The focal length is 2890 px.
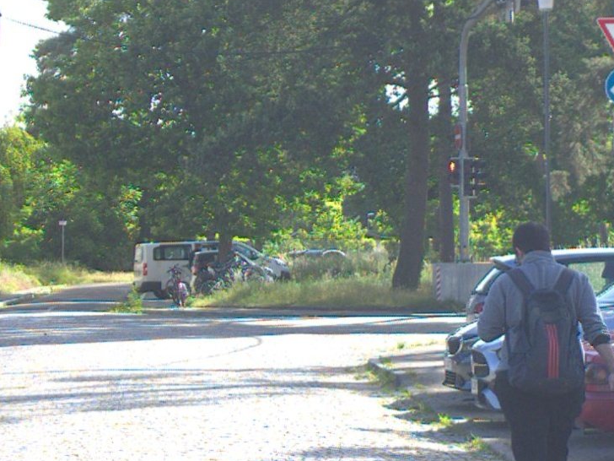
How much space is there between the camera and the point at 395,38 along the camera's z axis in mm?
71669

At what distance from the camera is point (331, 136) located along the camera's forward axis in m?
74.8

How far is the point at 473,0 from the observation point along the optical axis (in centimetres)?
7398

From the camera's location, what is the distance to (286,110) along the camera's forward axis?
235 ft

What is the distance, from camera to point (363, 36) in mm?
71166

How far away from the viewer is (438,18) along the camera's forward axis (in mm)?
74694

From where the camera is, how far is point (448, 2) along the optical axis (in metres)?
74.8

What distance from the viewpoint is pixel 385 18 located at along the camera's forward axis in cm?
7461
